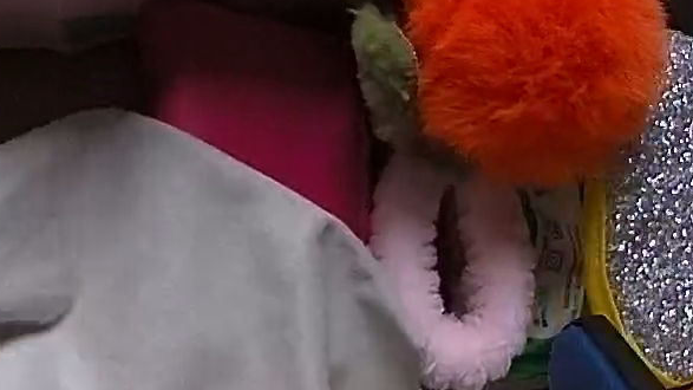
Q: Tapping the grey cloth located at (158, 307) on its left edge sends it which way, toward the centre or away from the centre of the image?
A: toward the centre
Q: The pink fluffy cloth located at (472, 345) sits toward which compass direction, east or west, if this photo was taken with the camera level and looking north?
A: east
